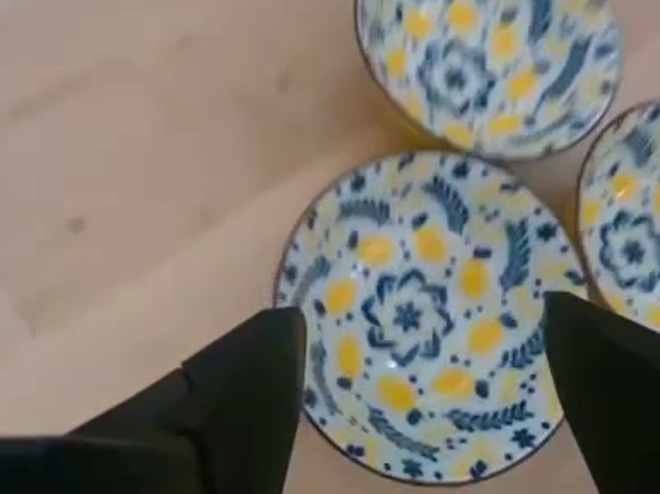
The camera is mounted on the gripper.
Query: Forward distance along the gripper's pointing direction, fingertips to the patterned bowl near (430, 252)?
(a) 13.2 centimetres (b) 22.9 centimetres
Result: (a) 13.2 centimetres
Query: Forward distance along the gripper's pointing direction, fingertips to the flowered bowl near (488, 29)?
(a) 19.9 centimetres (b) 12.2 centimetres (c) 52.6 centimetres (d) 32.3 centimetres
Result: (a) 19.9 centimetres
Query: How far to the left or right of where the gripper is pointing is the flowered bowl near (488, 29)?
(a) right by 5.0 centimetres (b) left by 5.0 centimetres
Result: (a) right by 5.0 centimetres
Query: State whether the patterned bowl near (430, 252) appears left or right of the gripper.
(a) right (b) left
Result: (a) right
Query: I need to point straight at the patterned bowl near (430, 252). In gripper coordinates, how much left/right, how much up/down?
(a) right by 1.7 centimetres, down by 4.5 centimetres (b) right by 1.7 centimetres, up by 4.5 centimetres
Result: (a) right by 1.7 centimetres, down by 4.5 centimetres
